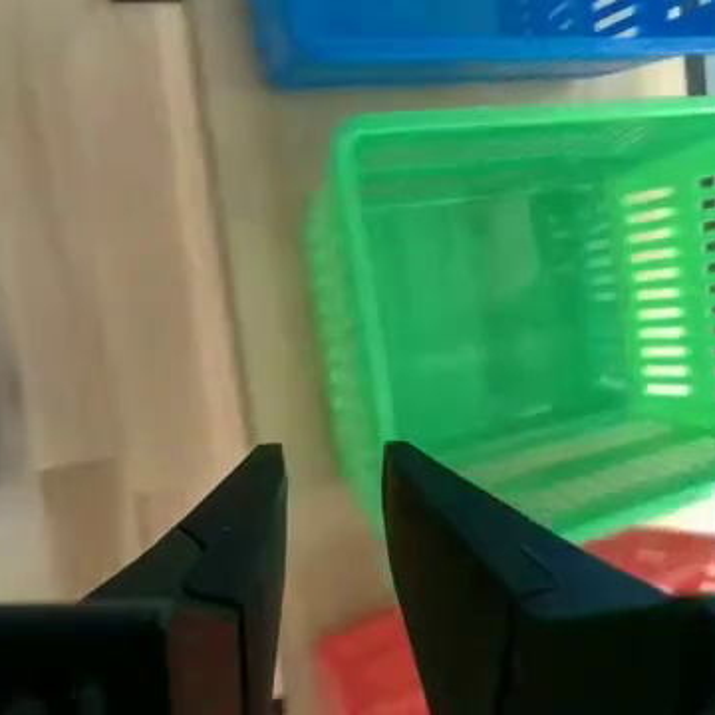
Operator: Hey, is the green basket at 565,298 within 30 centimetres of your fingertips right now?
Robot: Yes.
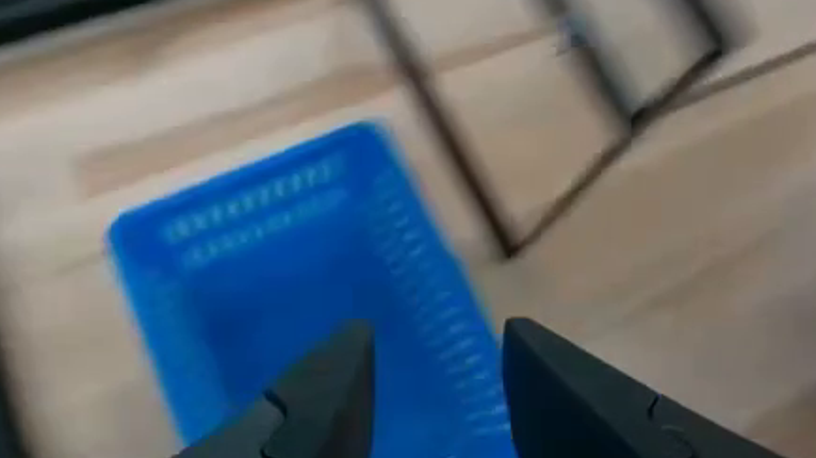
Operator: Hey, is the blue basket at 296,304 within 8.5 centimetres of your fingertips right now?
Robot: No.
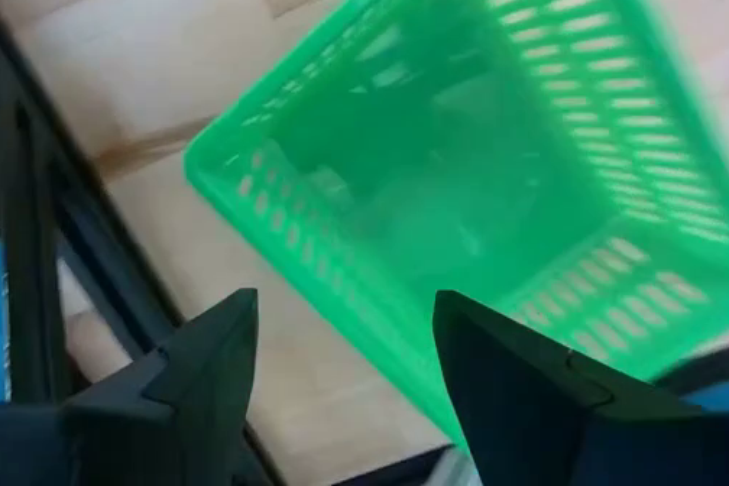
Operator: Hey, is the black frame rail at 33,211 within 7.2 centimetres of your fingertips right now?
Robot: No.
